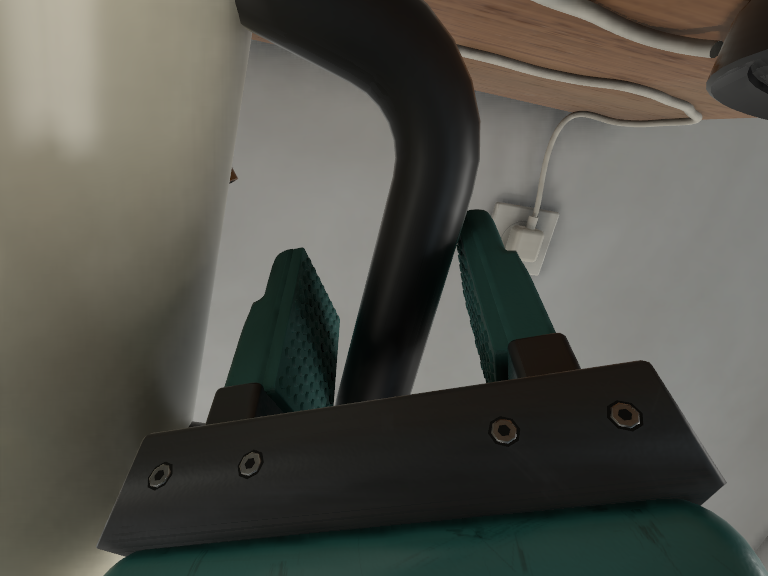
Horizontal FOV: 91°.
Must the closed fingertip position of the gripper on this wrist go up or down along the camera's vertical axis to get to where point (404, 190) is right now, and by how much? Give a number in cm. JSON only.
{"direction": "up", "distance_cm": 1.9}

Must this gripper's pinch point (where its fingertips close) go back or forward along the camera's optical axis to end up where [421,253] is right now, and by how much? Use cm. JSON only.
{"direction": "back", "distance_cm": 3.3}

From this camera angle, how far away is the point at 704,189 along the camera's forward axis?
0.48 m

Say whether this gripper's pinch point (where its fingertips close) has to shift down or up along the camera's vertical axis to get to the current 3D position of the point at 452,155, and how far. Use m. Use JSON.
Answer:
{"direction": "up", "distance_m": 0.026}

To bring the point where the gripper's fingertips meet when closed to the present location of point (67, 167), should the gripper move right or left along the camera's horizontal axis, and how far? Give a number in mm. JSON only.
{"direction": "left", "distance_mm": 49}

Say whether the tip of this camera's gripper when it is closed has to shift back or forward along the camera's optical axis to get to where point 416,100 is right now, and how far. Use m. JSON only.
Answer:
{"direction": "back", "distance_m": 0.047}

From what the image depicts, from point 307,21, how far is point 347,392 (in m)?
0.10

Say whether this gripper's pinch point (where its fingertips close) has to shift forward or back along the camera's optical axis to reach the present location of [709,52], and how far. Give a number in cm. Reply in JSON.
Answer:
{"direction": "forward", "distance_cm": 2.0}

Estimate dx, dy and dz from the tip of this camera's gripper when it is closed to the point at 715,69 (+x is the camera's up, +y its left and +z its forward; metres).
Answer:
(0.075, -0.120, 0.007)

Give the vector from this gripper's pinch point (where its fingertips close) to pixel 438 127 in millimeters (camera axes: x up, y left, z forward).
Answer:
(32, -10, -44)

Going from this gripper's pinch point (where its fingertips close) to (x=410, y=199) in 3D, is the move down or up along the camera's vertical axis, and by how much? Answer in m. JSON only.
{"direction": "up", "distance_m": 0.017}

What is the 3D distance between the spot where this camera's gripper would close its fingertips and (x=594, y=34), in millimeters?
165

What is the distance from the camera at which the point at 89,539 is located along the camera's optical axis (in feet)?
0.30

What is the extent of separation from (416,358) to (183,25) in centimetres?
9.3

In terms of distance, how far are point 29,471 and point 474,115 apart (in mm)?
119

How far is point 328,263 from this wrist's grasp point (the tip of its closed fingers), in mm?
339

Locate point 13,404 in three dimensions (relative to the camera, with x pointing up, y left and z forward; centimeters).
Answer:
(-2.0, 6.3, 6.4)

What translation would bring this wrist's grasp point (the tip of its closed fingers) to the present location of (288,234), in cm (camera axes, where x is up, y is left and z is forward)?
(5.8, 11.4, 31.1)

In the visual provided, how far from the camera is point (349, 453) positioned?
2.46 inches

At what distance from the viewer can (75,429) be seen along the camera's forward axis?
2.99 inches
